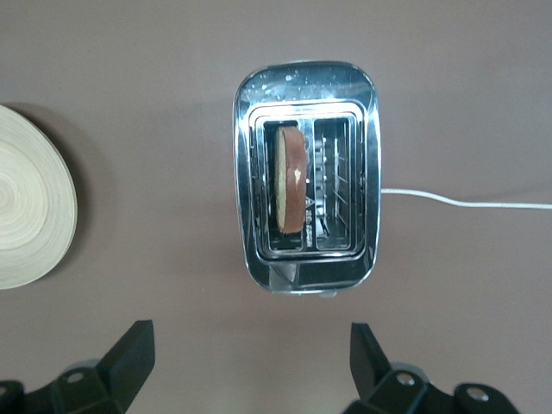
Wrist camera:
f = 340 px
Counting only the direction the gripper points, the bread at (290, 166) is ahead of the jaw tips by 14.6 centimeters.
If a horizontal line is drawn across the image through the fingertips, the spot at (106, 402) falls below it.
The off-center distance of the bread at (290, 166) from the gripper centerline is 2.3 centimeters right.
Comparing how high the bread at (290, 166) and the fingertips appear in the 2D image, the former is higher.
